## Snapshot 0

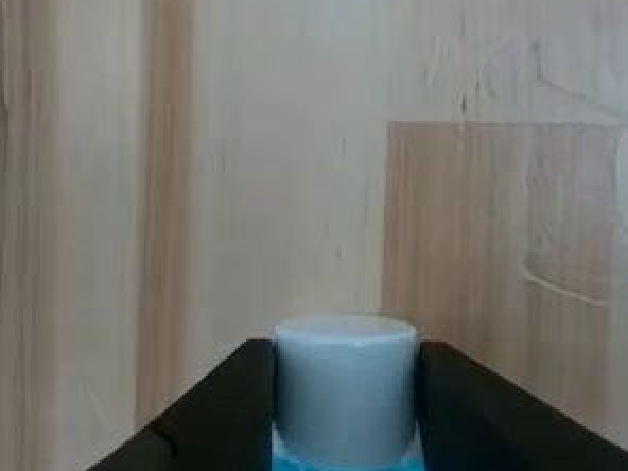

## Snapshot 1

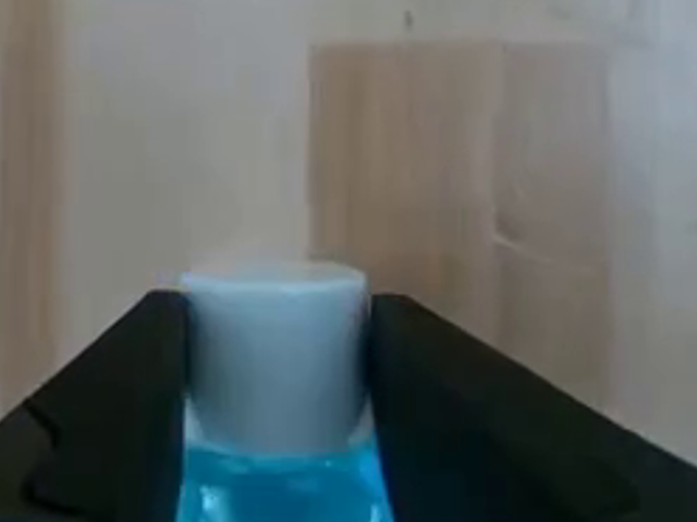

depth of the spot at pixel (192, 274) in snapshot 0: 11.9 centimeters
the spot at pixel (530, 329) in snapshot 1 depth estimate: 12.2 centimeters
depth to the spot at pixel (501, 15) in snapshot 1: 11.6 centimeters
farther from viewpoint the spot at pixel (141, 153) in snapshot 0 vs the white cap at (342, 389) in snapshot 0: The spot at pixel (141, 153) in snapshot 0
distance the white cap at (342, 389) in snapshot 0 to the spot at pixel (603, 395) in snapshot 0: 4.7 centimeters
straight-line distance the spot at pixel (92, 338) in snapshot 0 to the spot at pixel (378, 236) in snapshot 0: 5.4 centimeters
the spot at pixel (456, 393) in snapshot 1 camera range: 8.3 centimeters
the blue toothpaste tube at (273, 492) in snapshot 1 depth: 11.1 centimeters
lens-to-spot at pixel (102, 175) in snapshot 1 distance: 11.7 centimeters
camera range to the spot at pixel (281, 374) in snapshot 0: 9.9 centimeters
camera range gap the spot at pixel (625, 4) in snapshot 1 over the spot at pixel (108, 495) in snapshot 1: 5.6 centimeters
